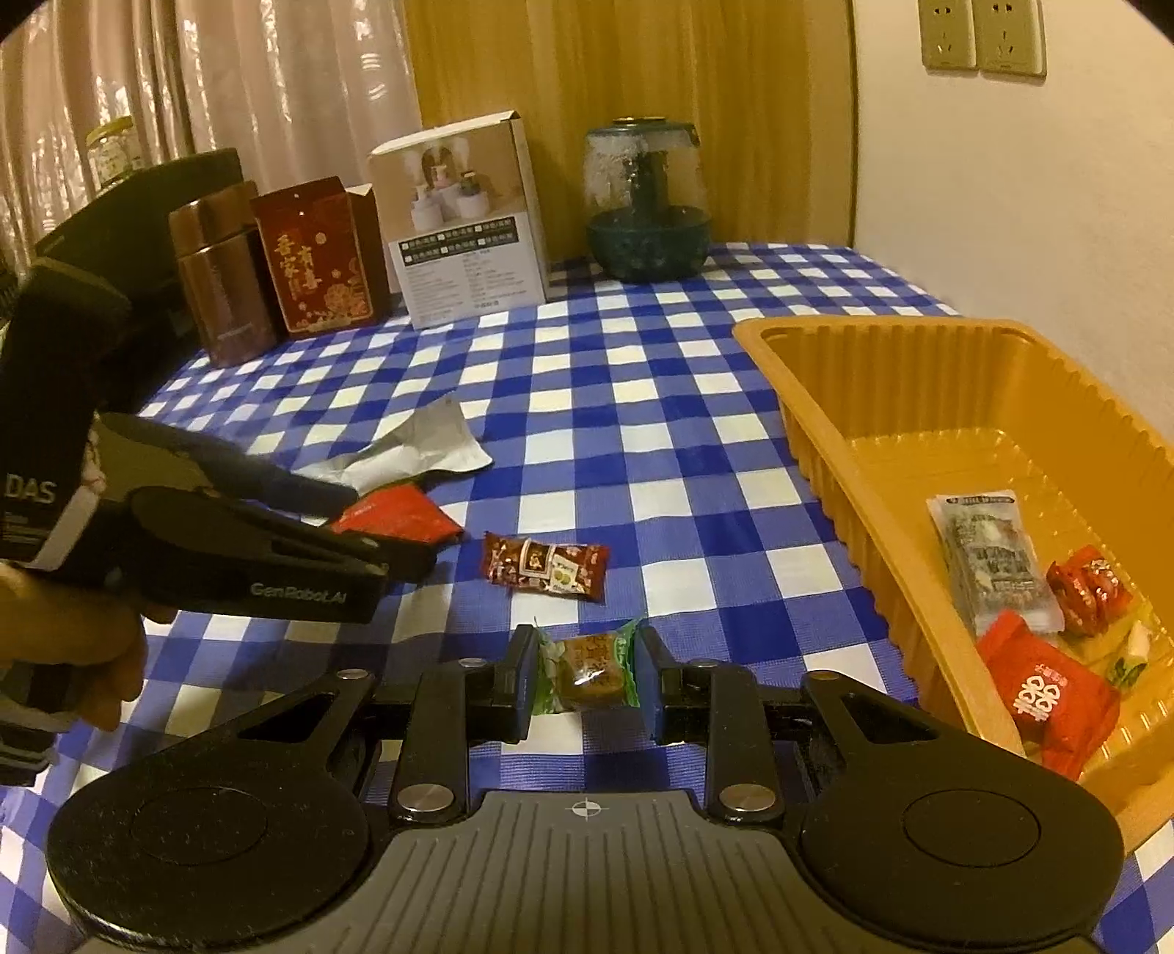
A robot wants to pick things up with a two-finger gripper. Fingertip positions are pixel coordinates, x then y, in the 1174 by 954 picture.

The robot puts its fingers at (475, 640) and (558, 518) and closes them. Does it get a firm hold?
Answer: Yes

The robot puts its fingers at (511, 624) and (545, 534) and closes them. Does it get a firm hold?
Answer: Yes

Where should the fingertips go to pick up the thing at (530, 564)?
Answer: [[525, 619], [556, 531]]

